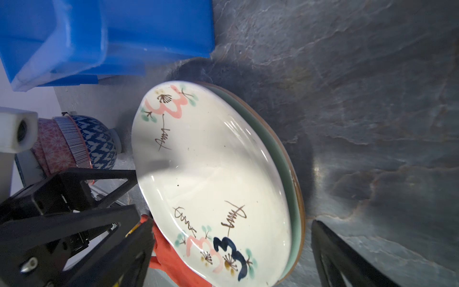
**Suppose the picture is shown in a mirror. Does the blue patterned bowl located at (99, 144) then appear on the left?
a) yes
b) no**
b

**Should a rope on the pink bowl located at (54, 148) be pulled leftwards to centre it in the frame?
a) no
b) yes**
a

